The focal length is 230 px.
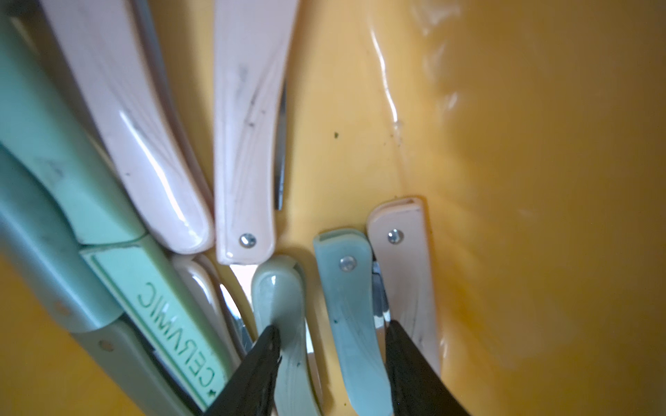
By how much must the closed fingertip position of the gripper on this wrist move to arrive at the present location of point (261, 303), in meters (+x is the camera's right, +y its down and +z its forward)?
(-0.027, -0.015, -0.005)

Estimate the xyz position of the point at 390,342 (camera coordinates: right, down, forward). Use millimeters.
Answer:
(23, 48, 88)

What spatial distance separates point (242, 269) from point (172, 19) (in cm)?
8.0

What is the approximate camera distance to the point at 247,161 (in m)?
0.07

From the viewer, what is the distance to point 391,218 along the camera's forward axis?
8.5cm

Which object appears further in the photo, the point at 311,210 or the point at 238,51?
the point at 311,210

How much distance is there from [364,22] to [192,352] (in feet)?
0.41

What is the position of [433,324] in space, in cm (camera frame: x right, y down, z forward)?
(4.4, 4.7, 9.8)

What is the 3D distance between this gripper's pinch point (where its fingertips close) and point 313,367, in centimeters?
3.0

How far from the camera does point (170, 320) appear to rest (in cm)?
8.4

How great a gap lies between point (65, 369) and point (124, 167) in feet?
0.23

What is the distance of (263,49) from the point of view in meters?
0.06

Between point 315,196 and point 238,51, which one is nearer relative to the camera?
point 238,51

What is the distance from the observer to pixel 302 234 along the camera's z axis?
0.09m

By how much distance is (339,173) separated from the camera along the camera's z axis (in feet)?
0.28

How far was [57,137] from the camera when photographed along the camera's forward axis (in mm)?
63

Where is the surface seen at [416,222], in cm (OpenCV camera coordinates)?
(3.2, 0.6, 8.6)

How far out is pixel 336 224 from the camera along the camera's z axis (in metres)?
0.09

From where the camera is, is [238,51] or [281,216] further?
[281,216]

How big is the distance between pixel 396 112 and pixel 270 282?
0.07 metres

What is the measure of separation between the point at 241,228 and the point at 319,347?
0.225 feet

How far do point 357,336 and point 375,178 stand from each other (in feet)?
0.20

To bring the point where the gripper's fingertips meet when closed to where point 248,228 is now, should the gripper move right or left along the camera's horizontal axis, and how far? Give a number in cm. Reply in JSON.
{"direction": "left", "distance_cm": 2.9}

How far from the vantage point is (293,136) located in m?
0.08

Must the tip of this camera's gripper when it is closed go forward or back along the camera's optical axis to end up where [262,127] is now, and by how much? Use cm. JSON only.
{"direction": "back", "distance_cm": 2.5}
